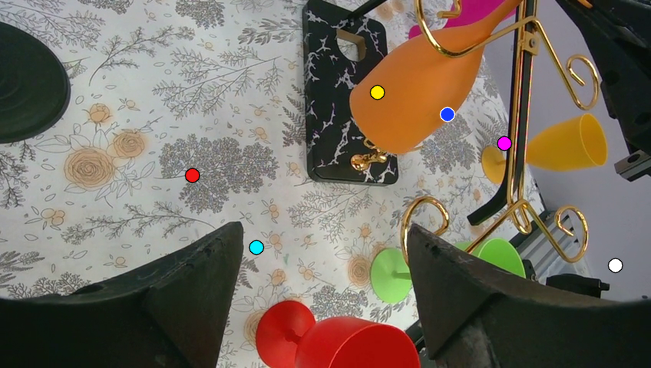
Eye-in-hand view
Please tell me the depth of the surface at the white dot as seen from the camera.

around 70.6 cm

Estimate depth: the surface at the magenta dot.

around 67.3 cm

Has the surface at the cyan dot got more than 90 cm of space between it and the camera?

no

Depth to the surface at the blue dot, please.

around 27.0 cm

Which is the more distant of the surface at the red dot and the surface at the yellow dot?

the surface at the red dot

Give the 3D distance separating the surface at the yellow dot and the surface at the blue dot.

around 6.0 cm

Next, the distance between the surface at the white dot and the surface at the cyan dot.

around 78.3 cm

